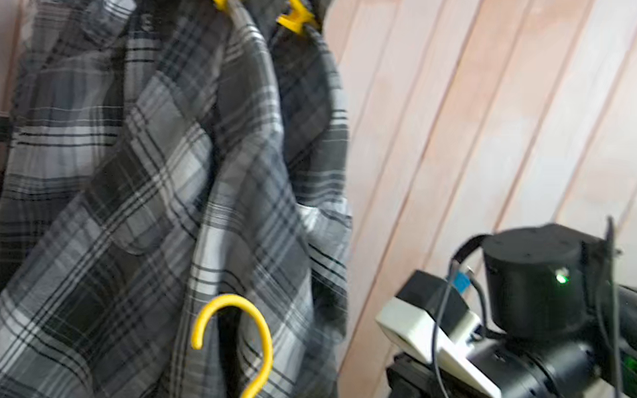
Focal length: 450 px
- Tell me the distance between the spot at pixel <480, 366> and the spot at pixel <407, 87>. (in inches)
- 22.2 inches.
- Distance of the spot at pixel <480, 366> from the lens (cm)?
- 34.9 centimeters.
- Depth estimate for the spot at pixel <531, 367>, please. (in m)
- 0.360 meters.
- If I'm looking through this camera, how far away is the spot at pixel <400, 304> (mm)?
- 318 millimeters.
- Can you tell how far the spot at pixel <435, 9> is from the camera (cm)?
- 82.3 centimeters.
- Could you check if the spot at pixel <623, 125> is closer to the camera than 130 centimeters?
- Yep.
